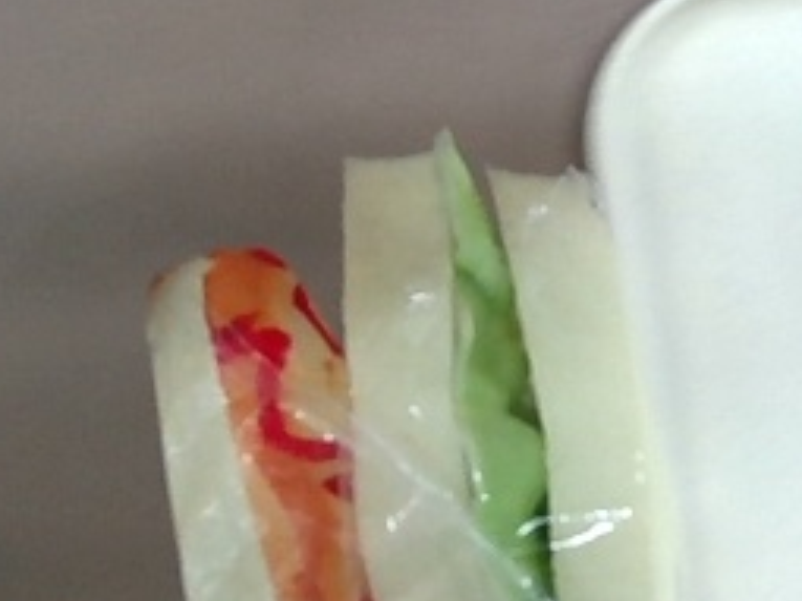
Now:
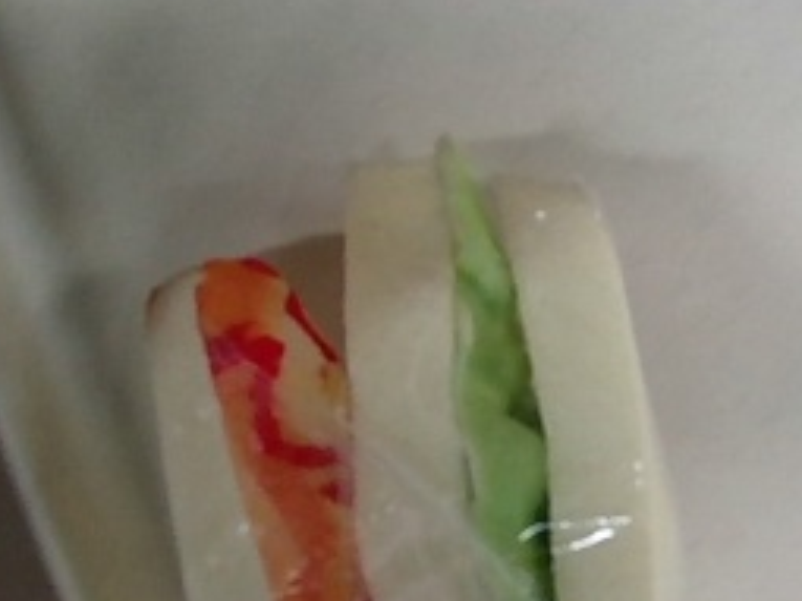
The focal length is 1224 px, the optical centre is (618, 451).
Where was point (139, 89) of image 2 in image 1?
[717, 257]
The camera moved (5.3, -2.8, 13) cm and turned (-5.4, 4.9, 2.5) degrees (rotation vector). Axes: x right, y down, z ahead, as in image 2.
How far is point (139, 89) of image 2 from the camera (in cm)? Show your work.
Same point in image 1: (717, 257)
Lens distortion: small
Without the rotation = (717, 257) rotated by (5.4, -4.9, -2.5) degrees = (602, 135)
Shift in x = 602 - 139 = 463 px
Pixels from centre = 602 - 618 = -16 px
Depth = (focal length · move right - pixels from centre · move ahead) / shift = (1224 · 5.3 - (-16) · 13) / 463 = (6487.2 - (-208)) / 463 = 6695.2 / 463 = 14.5 cm
